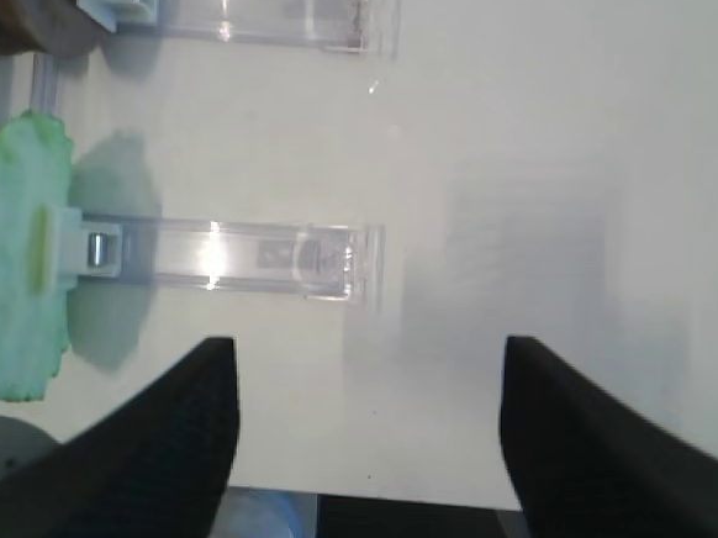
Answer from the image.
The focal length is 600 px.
the depth at the surface at (269, 478)?
11.9 in
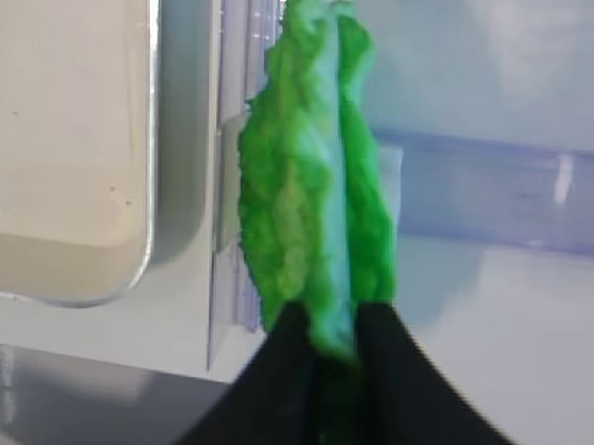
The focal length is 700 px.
the depth at the surface at (90, 346)?
10.5 in
